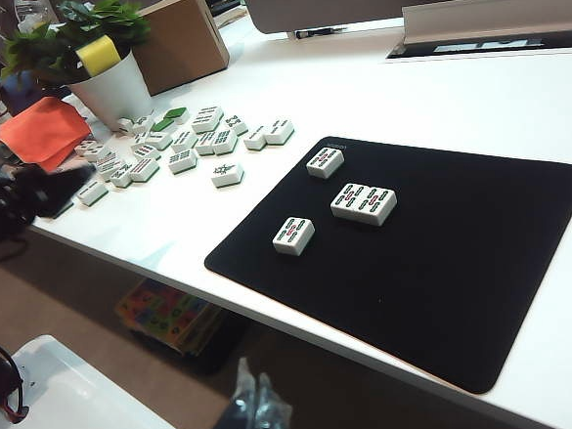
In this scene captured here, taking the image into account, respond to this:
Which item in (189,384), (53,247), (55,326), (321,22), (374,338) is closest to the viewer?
(374,338)

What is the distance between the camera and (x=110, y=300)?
1.89 meters

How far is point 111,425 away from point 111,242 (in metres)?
0.30

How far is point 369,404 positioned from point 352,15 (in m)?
0.97

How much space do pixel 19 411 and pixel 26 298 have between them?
184.1 cm

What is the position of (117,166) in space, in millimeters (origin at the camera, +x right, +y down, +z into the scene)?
(-321, -91, 860)

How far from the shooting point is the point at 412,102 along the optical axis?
69.5 centimetres

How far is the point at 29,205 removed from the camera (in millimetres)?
486

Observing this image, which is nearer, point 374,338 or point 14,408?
point 374,338

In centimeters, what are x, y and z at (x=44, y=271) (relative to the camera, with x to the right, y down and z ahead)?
(-118.9, 28.0, 223.3)

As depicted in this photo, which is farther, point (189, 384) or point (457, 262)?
point (189, 384)

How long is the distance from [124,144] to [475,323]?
0.83 meters

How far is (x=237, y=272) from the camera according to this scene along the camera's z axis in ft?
1.77

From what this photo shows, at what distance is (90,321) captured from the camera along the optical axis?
5.993 feet

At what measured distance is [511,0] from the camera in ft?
2.42

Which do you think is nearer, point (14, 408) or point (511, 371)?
point (511, 371)

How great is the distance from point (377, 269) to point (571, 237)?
0.598 ft

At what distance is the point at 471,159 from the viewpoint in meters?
0.54

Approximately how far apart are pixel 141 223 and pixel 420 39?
619mm

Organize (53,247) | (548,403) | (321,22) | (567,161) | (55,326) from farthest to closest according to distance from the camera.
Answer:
(53,247) → (55,326) → (321,22) → (567,161) → (548,403)

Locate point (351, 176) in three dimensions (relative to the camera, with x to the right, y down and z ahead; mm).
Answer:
(89, -52, 599)

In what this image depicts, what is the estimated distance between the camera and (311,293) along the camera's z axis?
0.47m

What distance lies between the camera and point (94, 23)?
0.88 meters
